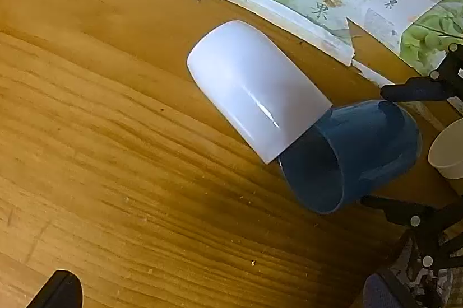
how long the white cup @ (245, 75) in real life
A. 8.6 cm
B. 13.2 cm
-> A. 8.6 cm
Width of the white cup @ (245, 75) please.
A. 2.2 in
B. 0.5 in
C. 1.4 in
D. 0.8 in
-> A. 2.2 in
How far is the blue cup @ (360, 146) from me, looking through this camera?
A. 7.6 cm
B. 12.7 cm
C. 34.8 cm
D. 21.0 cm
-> D. 21.0 cm
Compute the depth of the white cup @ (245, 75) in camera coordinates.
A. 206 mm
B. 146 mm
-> A. 206 mm
